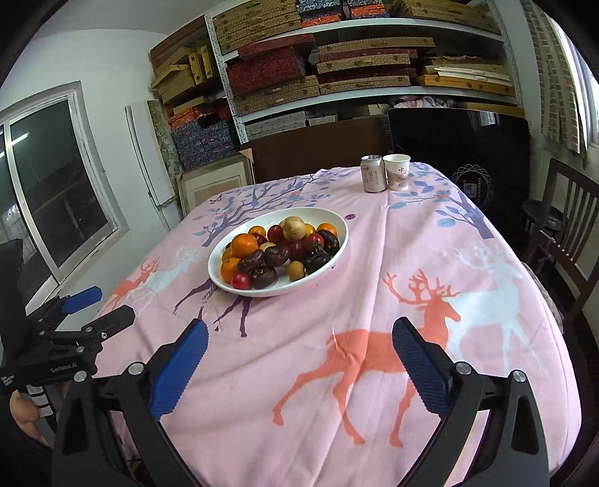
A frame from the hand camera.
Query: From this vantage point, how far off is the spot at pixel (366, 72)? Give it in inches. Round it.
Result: Approximately 38 in
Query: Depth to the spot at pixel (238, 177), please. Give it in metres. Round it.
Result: Approximately 1.40 m
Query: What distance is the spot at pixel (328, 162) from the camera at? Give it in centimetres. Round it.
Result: Approximately 129 cm
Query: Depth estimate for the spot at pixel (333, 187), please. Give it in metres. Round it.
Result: Approximately 0.65 m
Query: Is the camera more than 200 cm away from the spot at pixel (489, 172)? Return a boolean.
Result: False
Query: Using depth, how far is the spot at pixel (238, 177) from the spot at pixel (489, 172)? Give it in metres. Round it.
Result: Approximately 1.57 m
